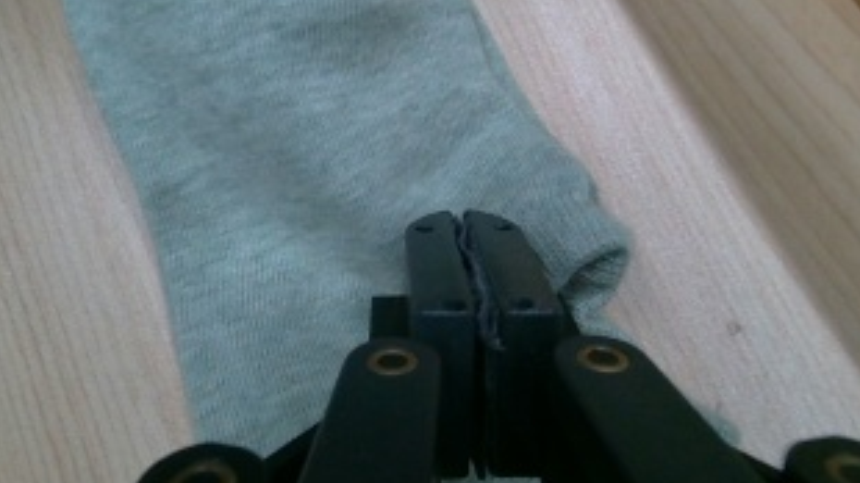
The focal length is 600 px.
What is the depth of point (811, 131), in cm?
11.7
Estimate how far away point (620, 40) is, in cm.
12.3
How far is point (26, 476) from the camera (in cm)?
11.0
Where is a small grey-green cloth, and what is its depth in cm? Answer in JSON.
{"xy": [320, 115], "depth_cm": 10.4}
